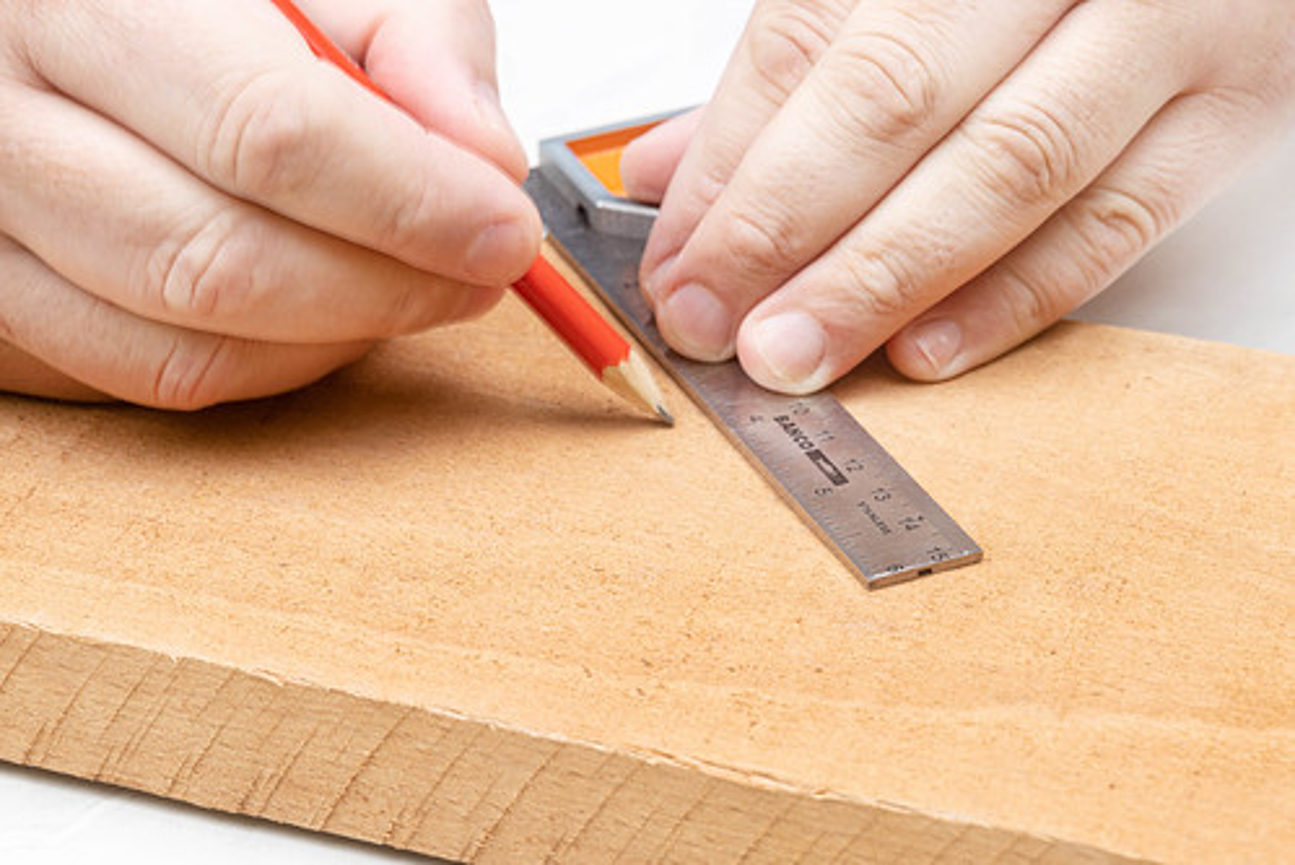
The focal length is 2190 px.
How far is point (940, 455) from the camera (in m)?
0.454
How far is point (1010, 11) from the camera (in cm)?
47.0
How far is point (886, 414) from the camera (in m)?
0.470
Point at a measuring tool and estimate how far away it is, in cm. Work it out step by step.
Position in the image: (730, 398)
Opposite edges: (543, 144), (922, 575)
Span in the image = √((922 - 543)² + (575 - 144)²) = 574 px
Real span ≈ 12.0 cm
Distance from the camera = focal length × real span / span in the image = 2190 × 12.0 / 574 = 45.8 cm
